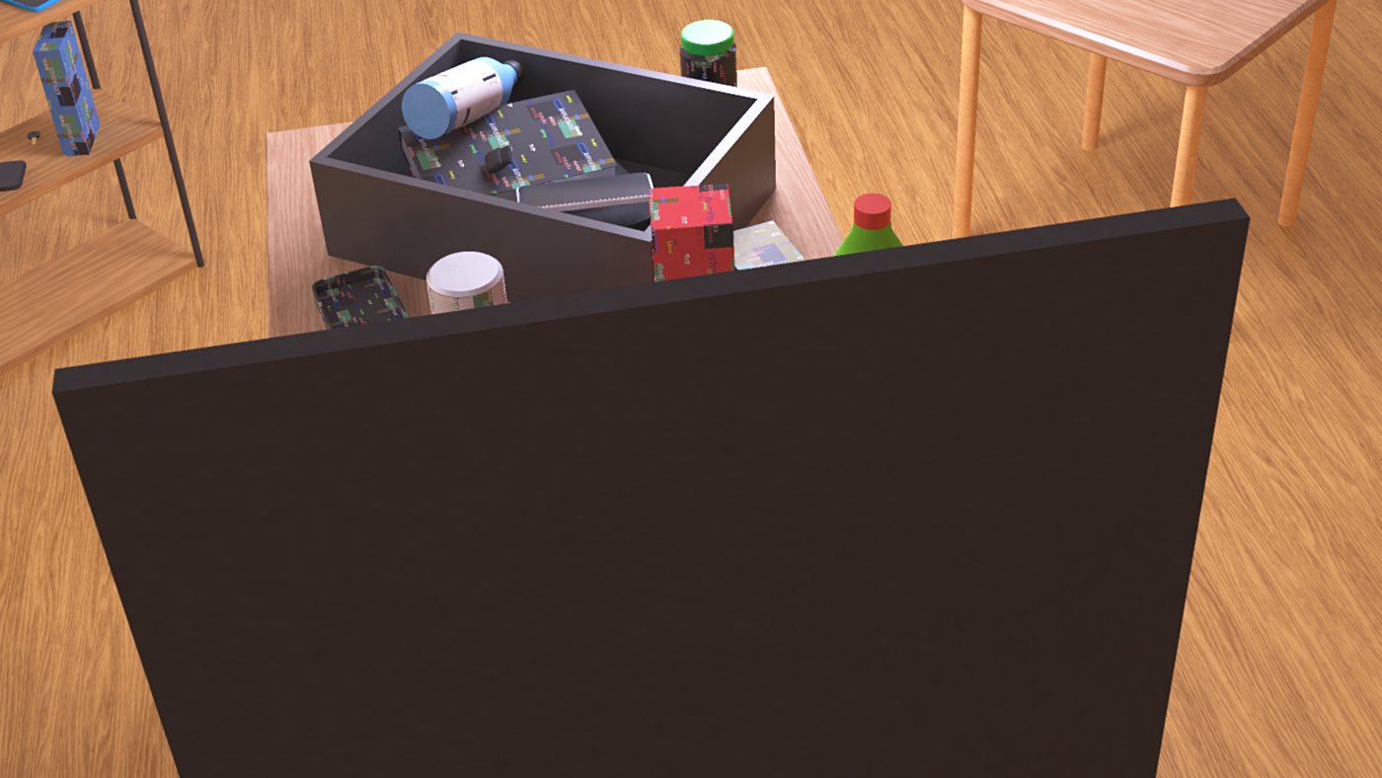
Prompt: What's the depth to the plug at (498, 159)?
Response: around 6.5 ft

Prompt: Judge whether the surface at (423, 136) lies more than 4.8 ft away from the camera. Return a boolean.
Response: true

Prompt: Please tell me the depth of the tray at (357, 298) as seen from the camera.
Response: around 6.5 ft

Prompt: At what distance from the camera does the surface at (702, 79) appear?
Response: around 6.9 ft

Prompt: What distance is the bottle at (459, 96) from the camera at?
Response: around 6.6 ft

